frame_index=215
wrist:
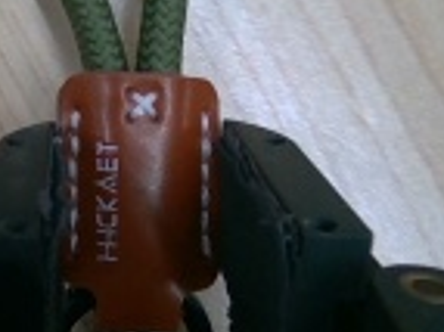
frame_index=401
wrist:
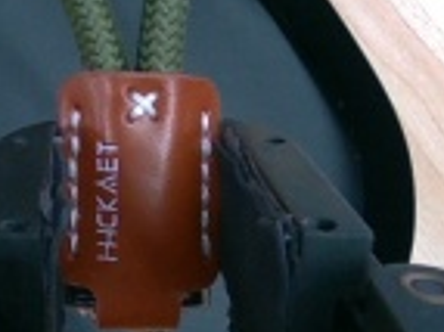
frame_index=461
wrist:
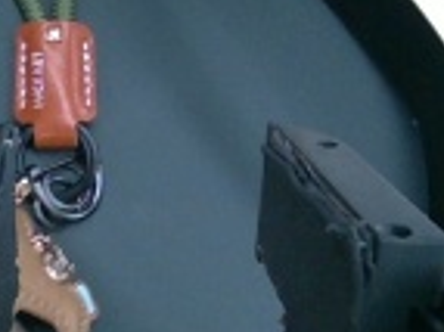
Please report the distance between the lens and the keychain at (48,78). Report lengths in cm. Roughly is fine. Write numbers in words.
twenty-one centimetres
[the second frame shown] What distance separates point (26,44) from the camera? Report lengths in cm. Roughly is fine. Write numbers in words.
twenty-three centimetres
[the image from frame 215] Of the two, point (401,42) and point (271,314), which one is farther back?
point (401,42)
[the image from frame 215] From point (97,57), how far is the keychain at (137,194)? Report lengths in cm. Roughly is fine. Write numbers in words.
two centimetres
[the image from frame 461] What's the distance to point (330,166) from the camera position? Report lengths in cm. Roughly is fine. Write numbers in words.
ten centimetres
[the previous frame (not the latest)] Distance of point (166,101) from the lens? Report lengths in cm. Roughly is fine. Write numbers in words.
nine centimetres
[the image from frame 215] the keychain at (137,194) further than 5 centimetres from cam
yes
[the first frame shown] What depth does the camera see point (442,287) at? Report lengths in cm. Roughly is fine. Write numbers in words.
eight centimetres
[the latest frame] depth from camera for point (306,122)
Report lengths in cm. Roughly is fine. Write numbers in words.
twenty-four centimetres
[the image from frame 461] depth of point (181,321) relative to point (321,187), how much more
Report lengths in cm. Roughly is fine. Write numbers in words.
twelve centimetres
